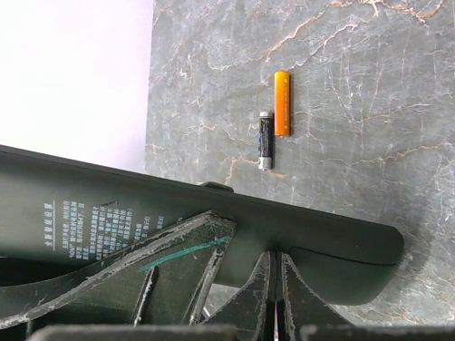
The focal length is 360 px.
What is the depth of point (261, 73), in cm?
27.1
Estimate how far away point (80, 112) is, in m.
0.52
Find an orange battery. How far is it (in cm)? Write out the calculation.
Pixel: (280, 77)
Edge pixels: (282, 71), (282, 135)
Span in the image = 135 − 71 = 64 px
Real span ≈ 4.3 cm
Distance from the camera = focal length × real span ÷ span in the image = 360 × 4.3 ÷ 64 = 24.2 cm
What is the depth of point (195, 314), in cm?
14.8
